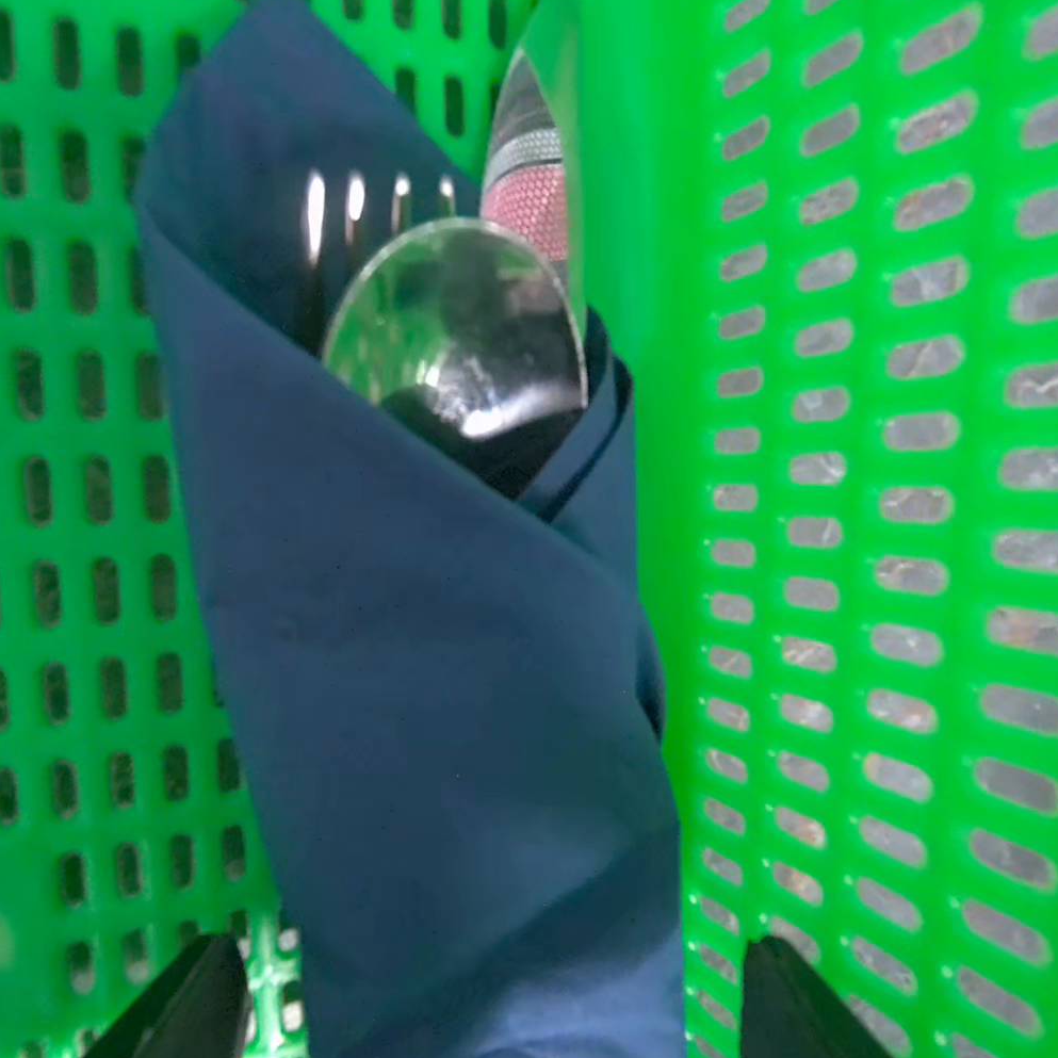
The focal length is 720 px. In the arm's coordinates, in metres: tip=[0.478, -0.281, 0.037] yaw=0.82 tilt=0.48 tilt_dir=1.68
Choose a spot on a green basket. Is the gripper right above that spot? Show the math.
Green basket: at (1054, 330)
Where the gripper would land: (482, 986)
Offset right in the image ≈ 0.046 m
Offset up in the image ≈ 0.075 m
Image right, in the arm's axes = (cos(yaw), sin(yaw)) = (cos(0.82), sin(0.82)) = (0.682, 0.731)
Image up, in the arm's axes = (-sin(yaw), cos(yaw)) = (-0.731, 0.682)
Move = offset right × image right + offset up × image up = 0.046 × (0.682, 0.731) + 0.075 × (-0.731, 0.682) = (-0.023, 0.085) m
Goal = tip + move = (0.478, -0.281) + (-0.023, 0.085) = (0.455, -0.196) m
Distance to move = √((-0.023)² + 0.085²) = 0.088 m
Lined up (within 0.02 m)? 0.088 ≥ 0.02, so no
